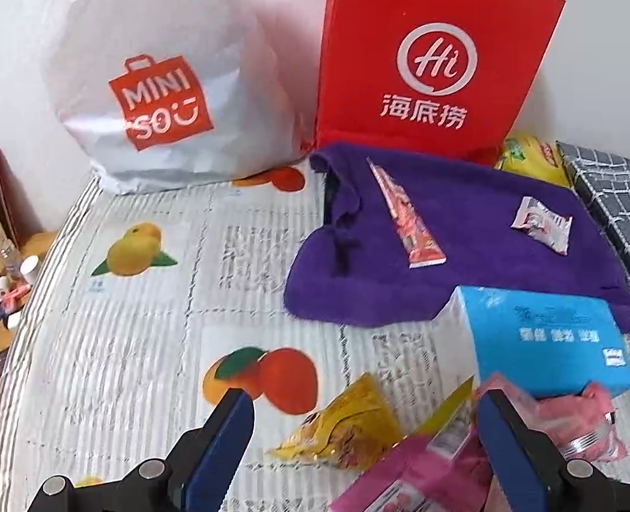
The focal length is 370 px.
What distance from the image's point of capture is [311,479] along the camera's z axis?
0.202 m

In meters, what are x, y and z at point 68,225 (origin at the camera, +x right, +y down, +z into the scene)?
(-0.278, -0.042, 0.347)

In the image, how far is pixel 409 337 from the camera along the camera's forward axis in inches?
10.97

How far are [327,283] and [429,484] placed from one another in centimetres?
15.6

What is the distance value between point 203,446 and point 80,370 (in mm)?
229

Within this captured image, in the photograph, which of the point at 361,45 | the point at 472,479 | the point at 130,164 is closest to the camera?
the point at 472,479

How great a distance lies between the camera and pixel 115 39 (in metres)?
0.243

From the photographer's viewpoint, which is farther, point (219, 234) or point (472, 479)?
point (219, 234)

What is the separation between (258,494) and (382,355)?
137 millimetres

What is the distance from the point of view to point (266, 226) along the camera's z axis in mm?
357

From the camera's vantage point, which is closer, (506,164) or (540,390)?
(540,390)

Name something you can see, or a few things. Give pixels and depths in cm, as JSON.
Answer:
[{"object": "purple cloth", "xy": [467, 265], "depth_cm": 33.5}, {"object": "long pink snack stick", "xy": [407, 223], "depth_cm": 34.3}, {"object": "small white packet", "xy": [542, 224], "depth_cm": 36.3}, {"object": "white plastic bag", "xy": [155, 55], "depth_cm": 26.6}, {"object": "red paper bag", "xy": [432, 60], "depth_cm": 32.9}, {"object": "blue box", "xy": [542, 340], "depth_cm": 21.3}]

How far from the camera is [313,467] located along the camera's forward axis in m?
0.207

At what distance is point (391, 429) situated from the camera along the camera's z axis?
209 mm

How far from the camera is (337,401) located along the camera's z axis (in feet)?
0.664

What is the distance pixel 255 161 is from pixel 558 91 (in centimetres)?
47.0

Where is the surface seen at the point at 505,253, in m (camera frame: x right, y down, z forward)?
(0.199, -0.006, 0.352)

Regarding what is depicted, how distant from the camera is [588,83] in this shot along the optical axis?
1.404ft
